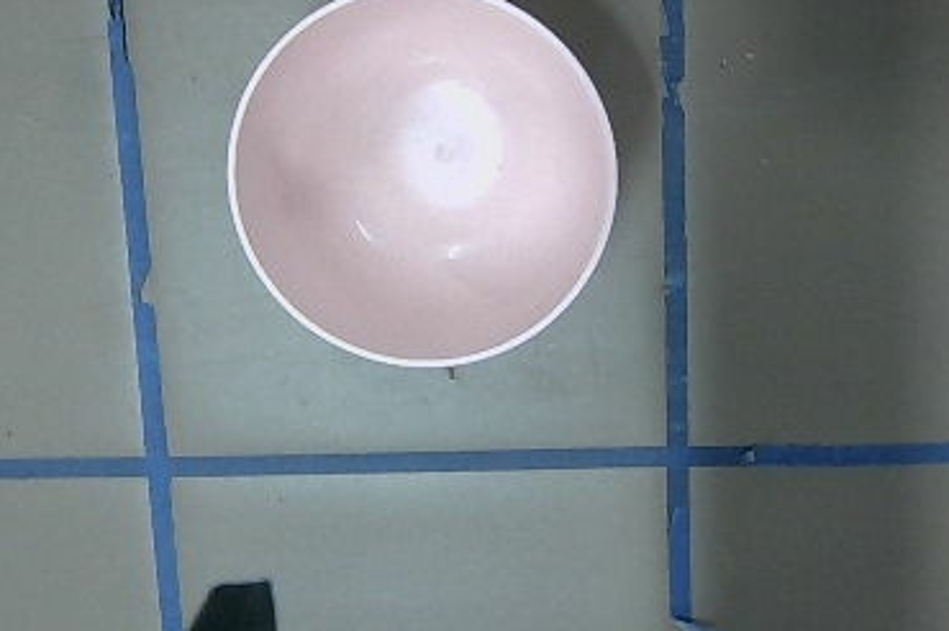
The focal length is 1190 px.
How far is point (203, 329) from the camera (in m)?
0.538
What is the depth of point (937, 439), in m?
0.533
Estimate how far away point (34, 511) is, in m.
0.556
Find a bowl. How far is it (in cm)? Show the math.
Location: (419, 139)
Edge pixels: (229, 174), (616, 174)
Apparent size = 616 - 229 = 387 px
Physical size ≈ 15.4 cm
Distance from the camera = focal length · physical size / apparent size = 1190 · 15.4 / 387 = 47.4 cm
